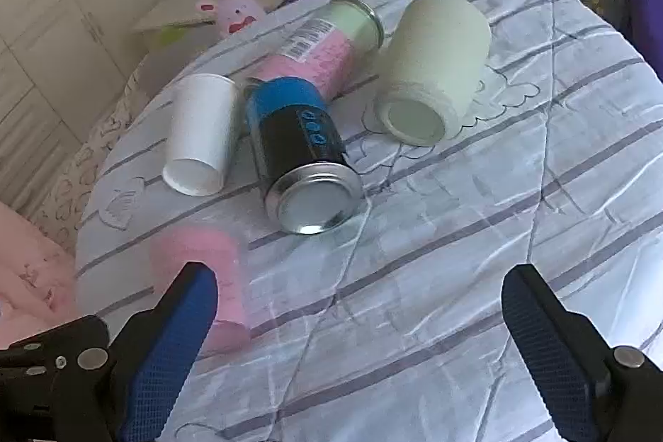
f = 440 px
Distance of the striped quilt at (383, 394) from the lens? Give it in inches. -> roughly 8.0in
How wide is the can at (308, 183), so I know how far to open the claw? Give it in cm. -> roughly 5.9cm
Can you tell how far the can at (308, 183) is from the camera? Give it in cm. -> roughly 26.3cm
